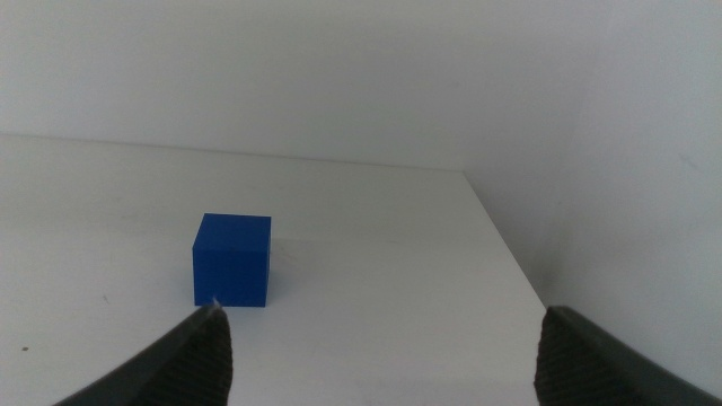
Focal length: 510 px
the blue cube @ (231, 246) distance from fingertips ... 10.3 inches
